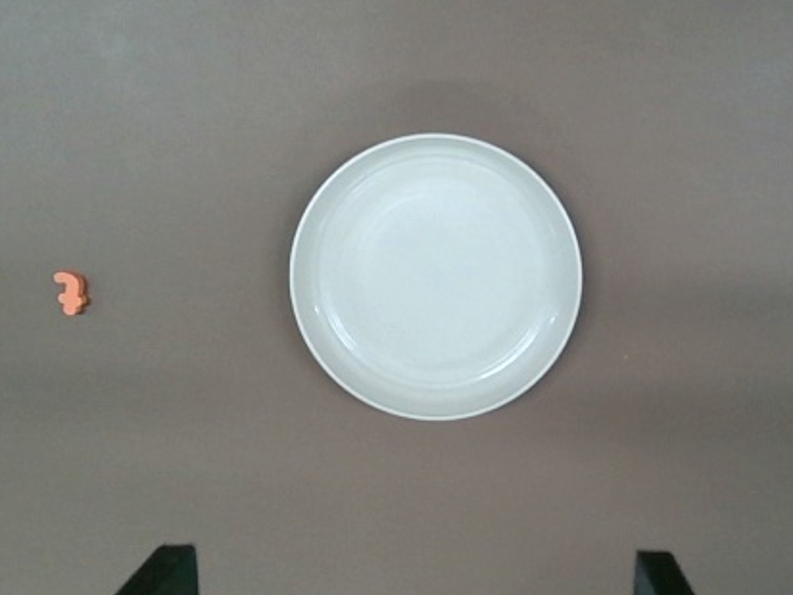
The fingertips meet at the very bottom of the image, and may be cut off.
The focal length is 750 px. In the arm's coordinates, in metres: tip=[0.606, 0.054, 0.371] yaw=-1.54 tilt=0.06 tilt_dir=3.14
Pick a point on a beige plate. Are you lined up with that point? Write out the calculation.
Beige plate: at (438, 275)
Where the gripper would land: (452, 289)
Offset right in the image: about -0.009 m
Offset up in the image: about 0.010 m
Image right, in the arm's axes = (cos(yaw), sin(yaw)) = (cos(-1.54), sin(-1.54)) = (0.031, -1.000)
Image up, in the arm's axes = (-sin(yaw), cos(yaw)) = (1.000, 0.031)
Move = offset right * image right + offset up * image up = -0.009 * (0.031, -1.000) + 0.010 * (1.000, 0.031) = (0.010, 0.009) m
Goal = tip + move = (0.606, 0.054) + (0.010, 0.009) = (0.616, 0.063) m
Length of the move = sqrt(0.010^2 + 0.009^2) = 0.013 m
Lined up (within 0.02 m)? 0.013 < 0.02, so yes
